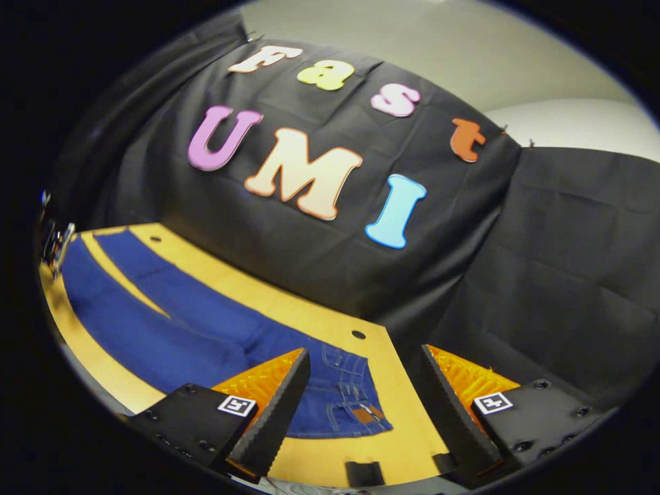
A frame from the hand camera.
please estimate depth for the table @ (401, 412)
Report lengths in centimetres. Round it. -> 34 cm or so.
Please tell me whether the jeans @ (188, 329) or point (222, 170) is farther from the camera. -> Point (222, 170) lies farther out.
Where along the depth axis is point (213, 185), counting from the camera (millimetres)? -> Looks like 735 mm.
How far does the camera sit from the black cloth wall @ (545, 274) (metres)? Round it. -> Looks like 0.50 m.
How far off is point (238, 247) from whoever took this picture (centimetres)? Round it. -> Approximately 81 cm.
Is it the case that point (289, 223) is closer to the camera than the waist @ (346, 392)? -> No
